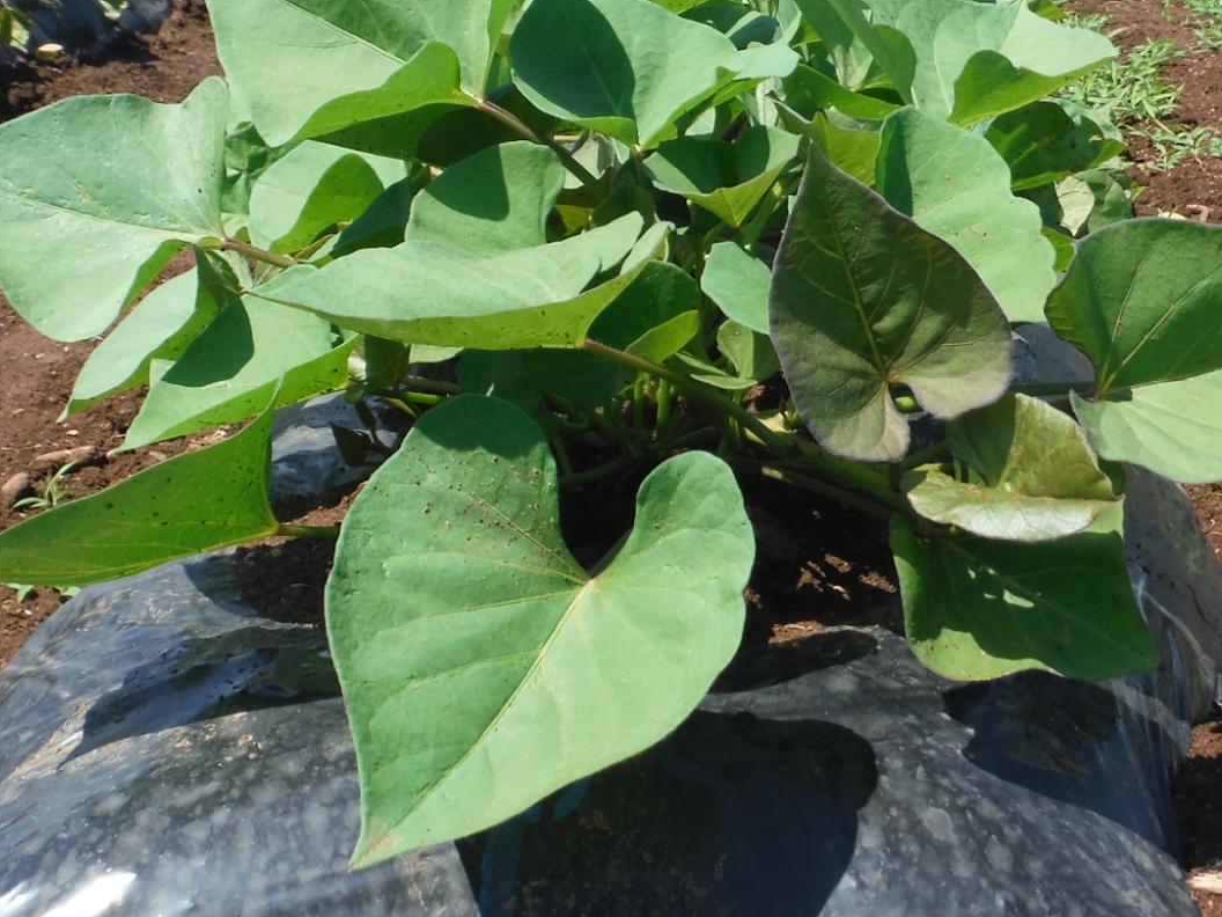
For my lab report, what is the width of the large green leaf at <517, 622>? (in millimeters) 126
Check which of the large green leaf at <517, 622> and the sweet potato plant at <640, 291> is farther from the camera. sweet potato plant
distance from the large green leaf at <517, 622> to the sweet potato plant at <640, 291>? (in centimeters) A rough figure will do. 13
